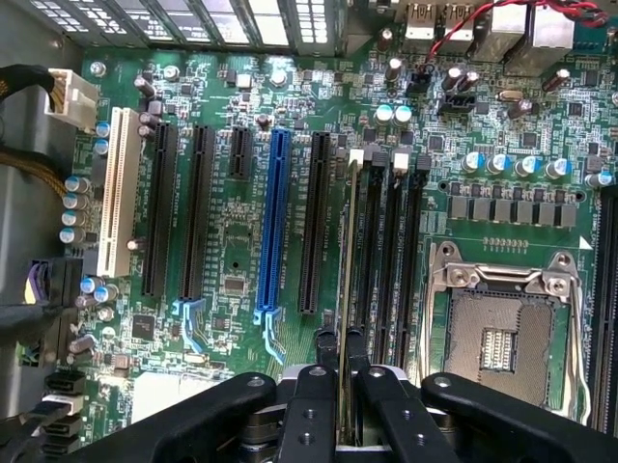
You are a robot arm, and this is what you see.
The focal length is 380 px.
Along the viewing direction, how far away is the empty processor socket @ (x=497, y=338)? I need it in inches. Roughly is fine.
7 inches
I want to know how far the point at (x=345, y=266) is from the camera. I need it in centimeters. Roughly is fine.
19 centimeters
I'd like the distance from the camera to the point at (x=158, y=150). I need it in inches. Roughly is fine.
8 inches
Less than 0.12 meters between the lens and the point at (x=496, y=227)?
No
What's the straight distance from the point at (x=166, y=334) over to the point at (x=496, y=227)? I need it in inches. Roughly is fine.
7 inches
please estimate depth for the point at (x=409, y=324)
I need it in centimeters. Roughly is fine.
19 centimeters
